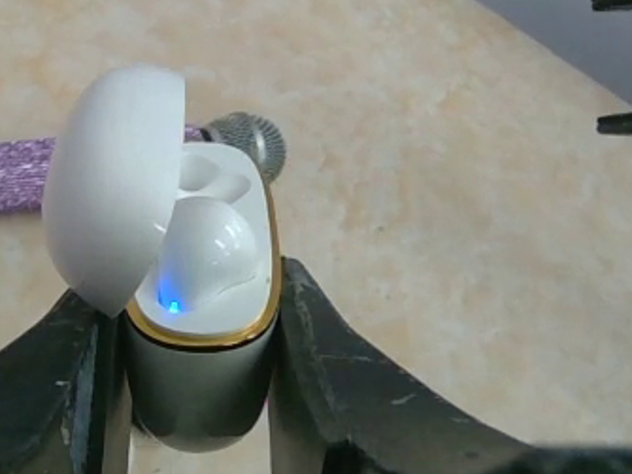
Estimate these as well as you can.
1. How much more remote from the camera is the spot at x=406, y=231 than the spot at x=366, y=389? Give it in mm. A rough figure will do.
about 467 millimeters
2. How much more remote from the camera is the spot at x=244, y=473 than the spot at x=110, y=465? Give it in mm. A rough figure will do.
about 314 millimeters
3. How much more remote from the camera is the spot at x=629, y=214 than the spot at x=68, y=63? Give it in mm. A rough figure will do.
about 163 millimeters
4. What's the z-distance of the spot at x=346, y=80 from the camera? Give it in mm. A rough figure will do.
about 622 millimeters
5. Estimate the real-world distance between the spot at x=346, y=80 and the spot at x=406, y=231. Give it in mm. A rough figure will do.
about 134 millimeters
6. Taking depth into account, what's the distance between the spot at x=110, y=465 and the spot at x=629, y=214? Give it in mm. A rough figure will do.
about 633 millimeters
